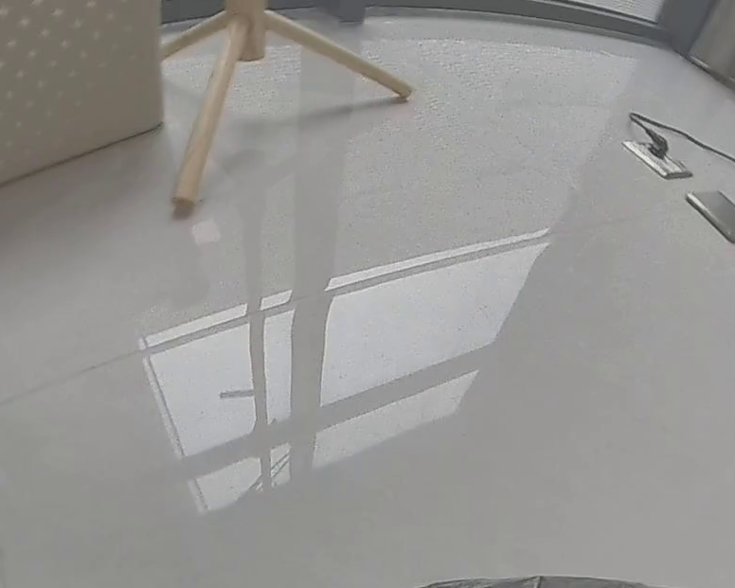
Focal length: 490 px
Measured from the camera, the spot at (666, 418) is 45.2 centimeters away.
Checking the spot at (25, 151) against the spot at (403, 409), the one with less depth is the spot at (403, 409).
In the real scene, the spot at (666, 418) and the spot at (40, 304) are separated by 63.9 centimeters, point to point.
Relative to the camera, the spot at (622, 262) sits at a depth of 62.4 centimeters.
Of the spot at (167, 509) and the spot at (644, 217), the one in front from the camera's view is the spot at (167, 509).
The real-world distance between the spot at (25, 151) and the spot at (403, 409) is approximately 57.2 centimeters.
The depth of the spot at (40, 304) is 43.3 centimeters.
